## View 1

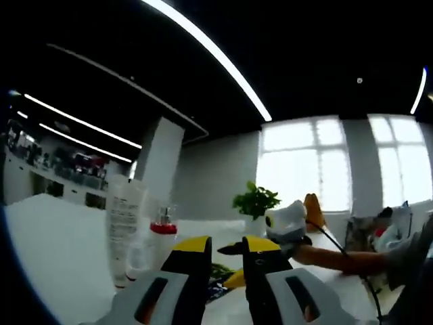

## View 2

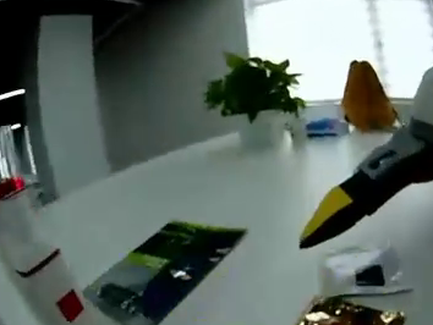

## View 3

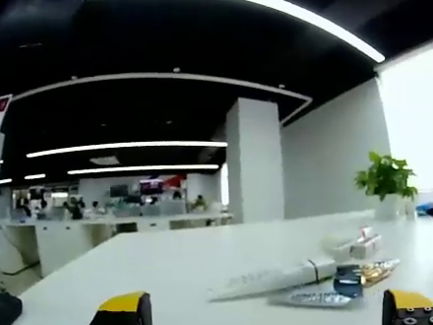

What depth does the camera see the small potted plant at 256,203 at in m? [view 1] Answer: Roughly 0.96 m.
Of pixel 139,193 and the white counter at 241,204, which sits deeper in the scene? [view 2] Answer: Pixel 139,193.
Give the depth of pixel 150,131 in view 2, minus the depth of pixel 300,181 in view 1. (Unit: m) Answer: 0.98 m.
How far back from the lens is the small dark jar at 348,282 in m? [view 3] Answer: Roughly 0.20 m.
